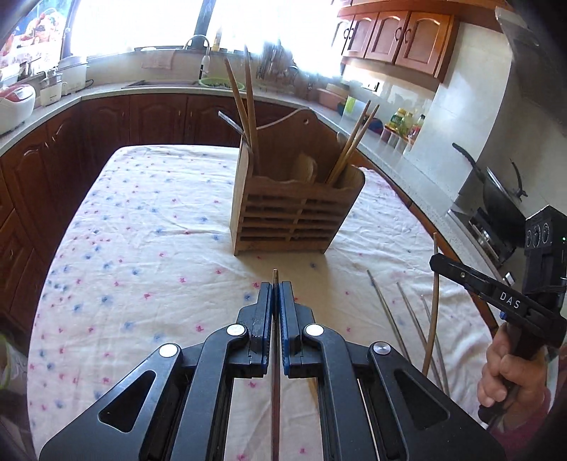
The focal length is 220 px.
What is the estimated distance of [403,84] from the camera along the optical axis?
1029 millimetres

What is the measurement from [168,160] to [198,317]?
35.8cm

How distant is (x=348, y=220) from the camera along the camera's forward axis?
42.1cm

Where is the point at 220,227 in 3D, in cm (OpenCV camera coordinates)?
(-7.6, -0.8, 31.6)

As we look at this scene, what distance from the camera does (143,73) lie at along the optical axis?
1113 millimetres

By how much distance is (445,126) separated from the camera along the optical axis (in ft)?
2.128

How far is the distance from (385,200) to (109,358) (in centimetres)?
65.5

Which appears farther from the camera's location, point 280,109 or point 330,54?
point 330,54

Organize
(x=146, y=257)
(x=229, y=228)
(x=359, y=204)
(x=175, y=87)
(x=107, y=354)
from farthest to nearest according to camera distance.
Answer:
(x=175, y=87), (x=359, y=204), (x=229, y=228), (x=146, y=257), (x=107, y=354)

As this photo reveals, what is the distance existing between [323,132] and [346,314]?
0.779 ft

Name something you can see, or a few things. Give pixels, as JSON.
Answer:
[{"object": "windows", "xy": [141, 25]}, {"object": "counter", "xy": [394, 158]}]

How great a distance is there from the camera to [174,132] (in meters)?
1.108

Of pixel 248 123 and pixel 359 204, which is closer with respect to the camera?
pixel 248 123

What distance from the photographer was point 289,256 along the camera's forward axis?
0.309 meters

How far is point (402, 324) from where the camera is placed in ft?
0.854

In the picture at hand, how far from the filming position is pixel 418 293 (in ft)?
1.033

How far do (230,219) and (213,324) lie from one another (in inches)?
6.29

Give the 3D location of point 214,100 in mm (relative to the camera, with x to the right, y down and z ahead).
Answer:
(-329, -742, 1041)
